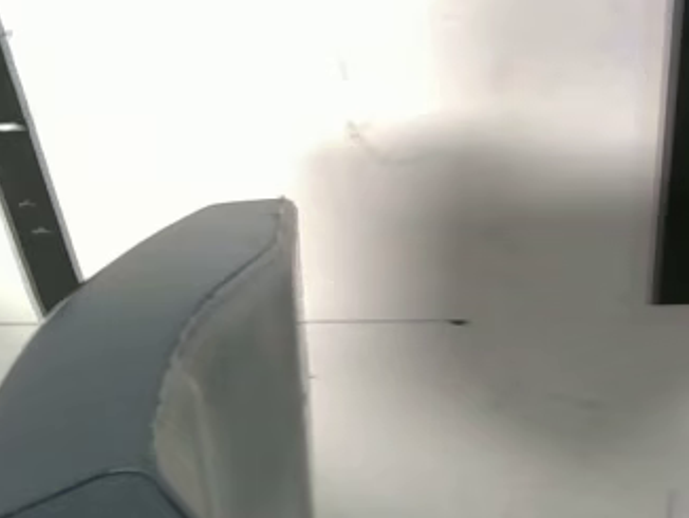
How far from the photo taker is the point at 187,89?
0.222 m

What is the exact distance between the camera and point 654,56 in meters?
0.202

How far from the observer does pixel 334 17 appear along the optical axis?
0.207 meters

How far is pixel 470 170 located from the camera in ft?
0.727

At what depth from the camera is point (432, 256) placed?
9.29 inches

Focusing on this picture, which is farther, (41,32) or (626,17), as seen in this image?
(41,32)

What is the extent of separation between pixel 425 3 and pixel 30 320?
0.163 m

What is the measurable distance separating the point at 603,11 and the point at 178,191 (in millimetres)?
121

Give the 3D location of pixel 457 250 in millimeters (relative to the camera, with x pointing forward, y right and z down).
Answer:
(234, 31, -2)

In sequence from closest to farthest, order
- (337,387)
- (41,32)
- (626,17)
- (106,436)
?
(106,436)
(626,17)
(41,32)
(337,387)

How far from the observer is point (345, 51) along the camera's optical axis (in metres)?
0.211

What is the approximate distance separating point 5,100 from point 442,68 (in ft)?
0.404

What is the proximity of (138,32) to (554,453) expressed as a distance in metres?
0.177

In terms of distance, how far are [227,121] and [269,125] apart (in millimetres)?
12

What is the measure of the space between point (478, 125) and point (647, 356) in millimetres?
85

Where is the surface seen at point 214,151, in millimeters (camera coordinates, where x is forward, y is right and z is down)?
(229, -37, -30)

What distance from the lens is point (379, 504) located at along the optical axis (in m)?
0.286

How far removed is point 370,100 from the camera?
21.6 cm

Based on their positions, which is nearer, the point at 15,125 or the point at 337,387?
the point at 15,125

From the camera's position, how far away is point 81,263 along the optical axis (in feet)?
0.835

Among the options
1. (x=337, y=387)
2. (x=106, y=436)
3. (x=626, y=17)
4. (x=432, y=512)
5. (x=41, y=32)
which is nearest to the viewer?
(x=106, y=436)

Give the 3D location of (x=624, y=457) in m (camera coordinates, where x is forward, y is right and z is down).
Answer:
(0.260, 0.086, 0.062)

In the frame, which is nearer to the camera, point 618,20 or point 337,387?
point 618,20
